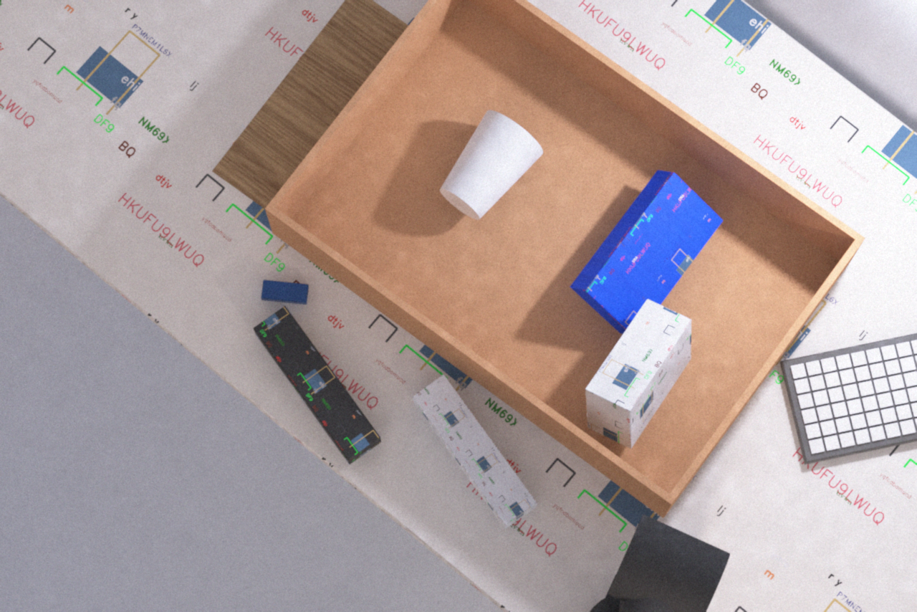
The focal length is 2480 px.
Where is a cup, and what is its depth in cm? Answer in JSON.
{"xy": [490, 164], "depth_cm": 303.2}
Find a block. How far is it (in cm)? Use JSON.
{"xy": [284, 292], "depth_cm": 306.9}
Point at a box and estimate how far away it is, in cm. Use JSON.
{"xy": [647, 250], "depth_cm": 302.2}
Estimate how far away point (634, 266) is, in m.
3.017
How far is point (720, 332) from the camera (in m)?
3.066
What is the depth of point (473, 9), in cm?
315.9
